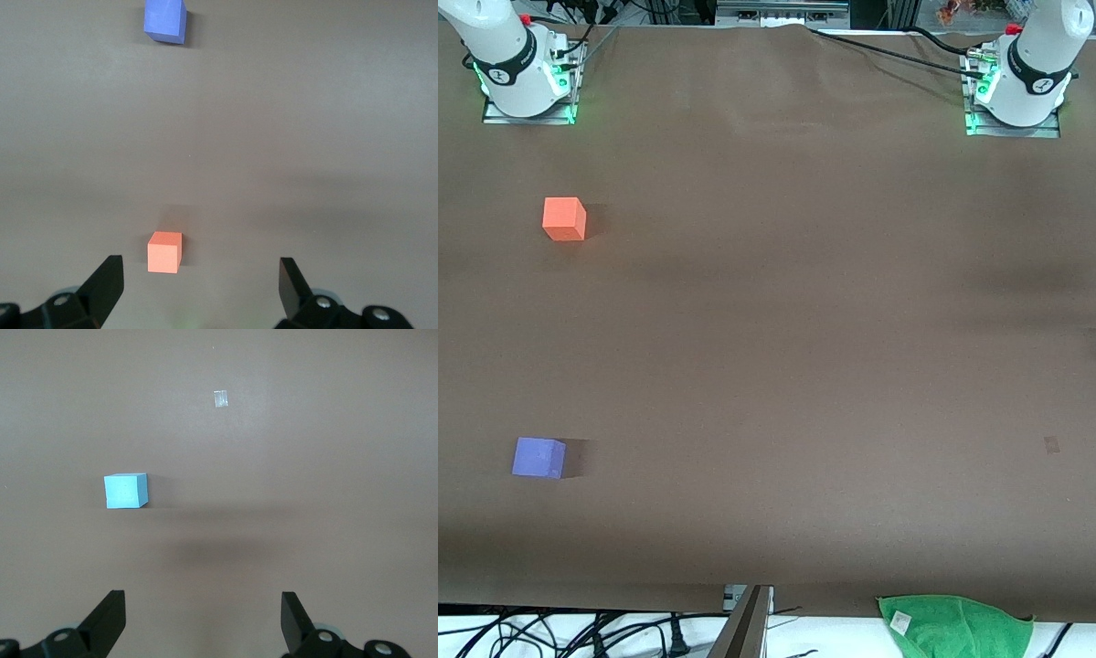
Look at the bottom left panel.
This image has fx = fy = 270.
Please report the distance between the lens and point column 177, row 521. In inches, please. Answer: Close to 21.7 inches.
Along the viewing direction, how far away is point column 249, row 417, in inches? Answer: 19.9 inches.
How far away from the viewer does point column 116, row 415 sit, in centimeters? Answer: 50.8 centimeters from the camera.
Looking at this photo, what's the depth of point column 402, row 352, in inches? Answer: Maybe 18.8 inches.
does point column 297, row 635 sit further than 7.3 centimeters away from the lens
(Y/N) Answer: Y.
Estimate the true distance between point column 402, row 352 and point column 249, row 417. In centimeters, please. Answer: It's about 29.8 centimeters.
